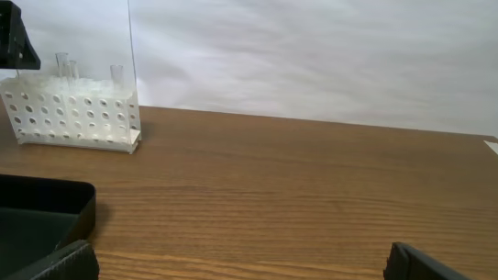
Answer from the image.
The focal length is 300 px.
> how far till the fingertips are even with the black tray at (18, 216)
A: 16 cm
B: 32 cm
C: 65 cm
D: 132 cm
A
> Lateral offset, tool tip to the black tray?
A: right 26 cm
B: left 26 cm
B
